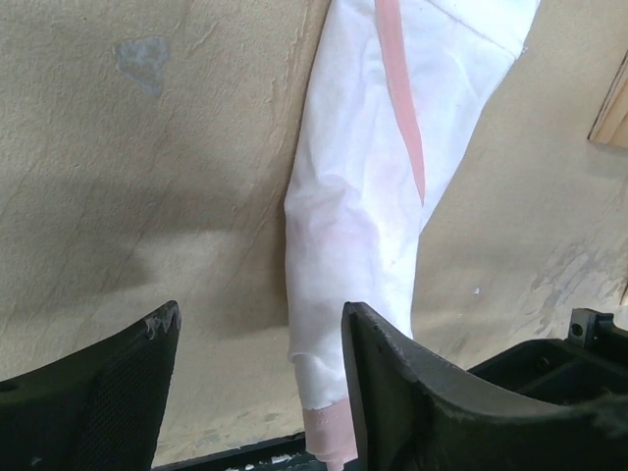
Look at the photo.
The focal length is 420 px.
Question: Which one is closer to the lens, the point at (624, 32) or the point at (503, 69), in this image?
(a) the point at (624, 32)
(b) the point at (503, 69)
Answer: (b)

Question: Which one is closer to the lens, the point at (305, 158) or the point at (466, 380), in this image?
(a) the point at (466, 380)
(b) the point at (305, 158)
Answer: (a)

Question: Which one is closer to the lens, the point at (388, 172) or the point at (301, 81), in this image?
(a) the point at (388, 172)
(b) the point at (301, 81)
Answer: (b)

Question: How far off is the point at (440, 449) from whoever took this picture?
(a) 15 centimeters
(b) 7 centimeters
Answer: (b)

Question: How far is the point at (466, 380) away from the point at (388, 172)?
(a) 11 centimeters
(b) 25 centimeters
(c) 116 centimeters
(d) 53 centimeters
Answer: (a)

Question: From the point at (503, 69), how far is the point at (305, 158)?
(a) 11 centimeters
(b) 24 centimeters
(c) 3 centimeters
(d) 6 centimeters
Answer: (a)

